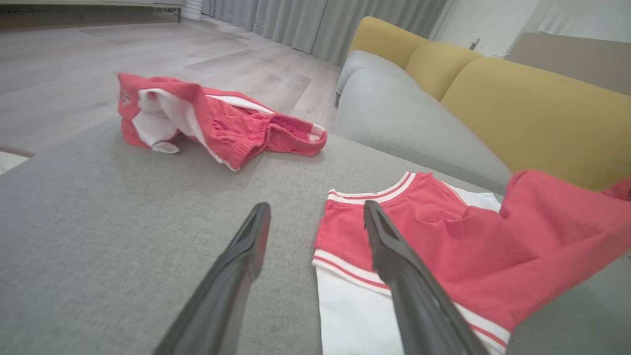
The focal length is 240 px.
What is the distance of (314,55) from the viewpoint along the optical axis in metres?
3.406

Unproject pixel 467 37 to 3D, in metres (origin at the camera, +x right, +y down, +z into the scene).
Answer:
(1.386, -1.373, 2.122)

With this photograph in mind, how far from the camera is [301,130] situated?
34.0 cm

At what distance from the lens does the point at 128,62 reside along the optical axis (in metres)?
1.305

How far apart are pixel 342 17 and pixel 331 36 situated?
26.7 cm

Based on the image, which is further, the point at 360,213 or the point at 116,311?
the point at 360,213

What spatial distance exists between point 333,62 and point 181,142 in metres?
3.640

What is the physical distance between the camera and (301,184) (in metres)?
0.282

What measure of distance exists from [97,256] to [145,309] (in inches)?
2.16

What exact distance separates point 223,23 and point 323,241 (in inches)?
152.26

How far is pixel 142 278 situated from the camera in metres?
0.160

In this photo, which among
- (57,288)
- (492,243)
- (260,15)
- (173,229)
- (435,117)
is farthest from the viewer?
(260,15)

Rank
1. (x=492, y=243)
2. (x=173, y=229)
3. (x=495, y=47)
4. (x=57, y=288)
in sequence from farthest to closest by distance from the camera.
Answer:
1. (x=495, y=47)
2. (x=492, y=243)
3. (x=173, y=229)
4. (x=57, y=288)

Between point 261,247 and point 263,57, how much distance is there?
8.732 feet

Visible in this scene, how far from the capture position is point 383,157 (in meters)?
0.428

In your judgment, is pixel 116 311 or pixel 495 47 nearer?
pixel 116 311

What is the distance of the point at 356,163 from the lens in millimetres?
371

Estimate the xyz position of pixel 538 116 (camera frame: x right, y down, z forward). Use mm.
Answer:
(780, -252, 807)

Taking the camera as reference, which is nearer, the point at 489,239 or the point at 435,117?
the point at 489,239

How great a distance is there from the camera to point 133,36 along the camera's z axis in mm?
1649

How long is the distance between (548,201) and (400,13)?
3.735 meters

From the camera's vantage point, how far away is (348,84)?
4.651 feet

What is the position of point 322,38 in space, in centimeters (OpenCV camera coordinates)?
(10.6, -208.6, 331.4)
